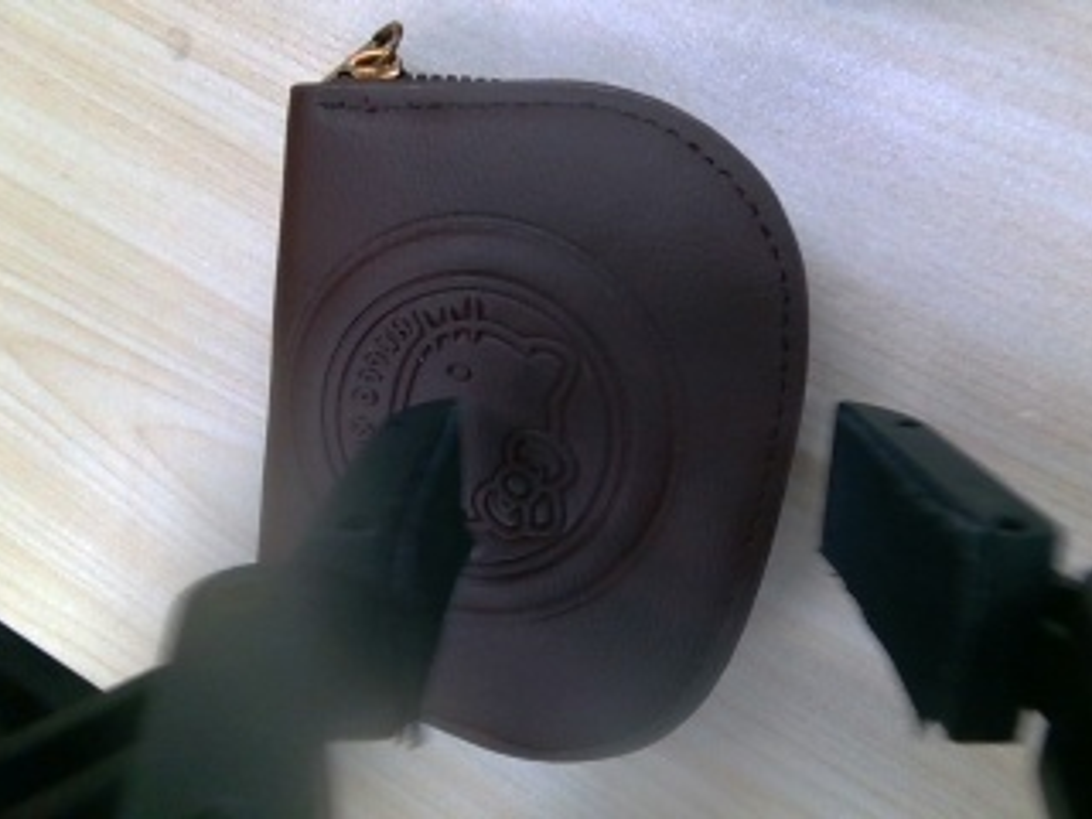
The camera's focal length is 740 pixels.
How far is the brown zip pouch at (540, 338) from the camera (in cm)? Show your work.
Physical size: about 10.6 cm
Endpoints: (510, 751), (559, 84)
Size in the image = sqrt((559 - 510)^2 + (751 - 84)^2) = 669 px
Depth = focal length * physical size / size in the image = 740 * 10.6 / 669 = 11.7 cm
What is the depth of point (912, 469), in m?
0.080
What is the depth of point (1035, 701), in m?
0.070
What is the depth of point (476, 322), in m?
0.111
